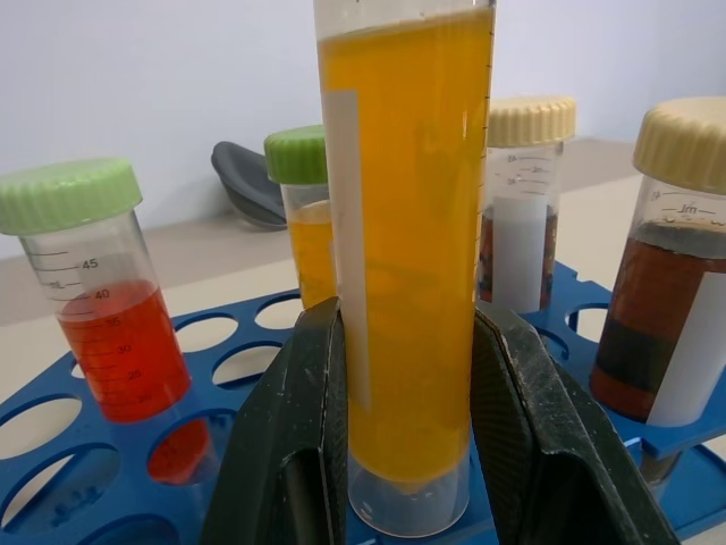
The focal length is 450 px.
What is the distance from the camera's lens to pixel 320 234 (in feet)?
0.46

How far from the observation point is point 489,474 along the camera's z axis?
0.246 feet

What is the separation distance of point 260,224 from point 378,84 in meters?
0.40

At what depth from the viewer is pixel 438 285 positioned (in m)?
0.07

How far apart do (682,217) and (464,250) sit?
5.6cm

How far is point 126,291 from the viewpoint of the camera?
13.4 cm

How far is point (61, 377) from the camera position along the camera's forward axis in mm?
170

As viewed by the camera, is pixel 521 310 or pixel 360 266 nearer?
pixel 360 266

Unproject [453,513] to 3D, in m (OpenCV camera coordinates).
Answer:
(0.020, 0.053, 0.099)

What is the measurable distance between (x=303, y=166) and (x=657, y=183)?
87 mm

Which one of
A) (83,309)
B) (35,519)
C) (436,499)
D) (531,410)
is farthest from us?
(35,519)

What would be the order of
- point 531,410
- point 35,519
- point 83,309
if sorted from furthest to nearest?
point 35,519 → point 83,309 → point 531,410

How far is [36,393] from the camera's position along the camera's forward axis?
0.535 feet

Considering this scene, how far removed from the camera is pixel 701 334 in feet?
0.33

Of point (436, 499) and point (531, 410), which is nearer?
point (531, 410)

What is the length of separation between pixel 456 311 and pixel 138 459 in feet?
0.34

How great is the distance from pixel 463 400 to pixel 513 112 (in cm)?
9.8

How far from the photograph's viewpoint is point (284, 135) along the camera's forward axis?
0.449ft

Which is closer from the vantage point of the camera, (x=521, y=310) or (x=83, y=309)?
(x=83, y=309)

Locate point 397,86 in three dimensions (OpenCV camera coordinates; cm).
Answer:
(0.5, -2.6, 6.3)

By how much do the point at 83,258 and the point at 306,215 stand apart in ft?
0.21

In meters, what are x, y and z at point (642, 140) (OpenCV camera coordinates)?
(0.061, -0.029, 0.098)

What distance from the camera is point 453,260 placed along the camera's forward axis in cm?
7.3
